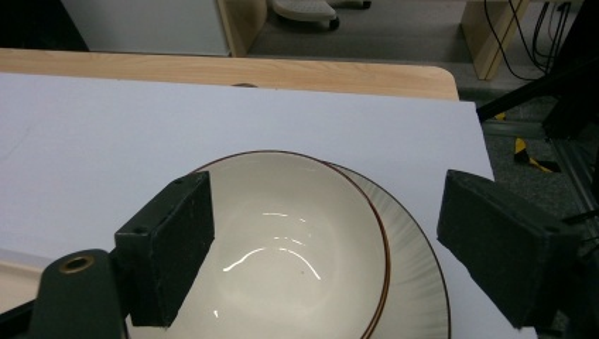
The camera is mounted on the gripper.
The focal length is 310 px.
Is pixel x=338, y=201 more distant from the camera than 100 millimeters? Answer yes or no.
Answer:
yes
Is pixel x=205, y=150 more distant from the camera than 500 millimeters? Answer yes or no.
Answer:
no
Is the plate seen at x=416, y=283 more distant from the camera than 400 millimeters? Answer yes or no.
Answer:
no
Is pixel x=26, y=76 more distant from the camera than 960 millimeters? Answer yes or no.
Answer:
no
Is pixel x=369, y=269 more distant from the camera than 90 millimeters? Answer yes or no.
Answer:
yes
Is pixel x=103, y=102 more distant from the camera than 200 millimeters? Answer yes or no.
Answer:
yes
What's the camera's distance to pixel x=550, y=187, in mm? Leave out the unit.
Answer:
1048
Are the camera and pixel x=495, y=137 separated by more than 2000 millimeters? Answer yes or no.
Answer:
no
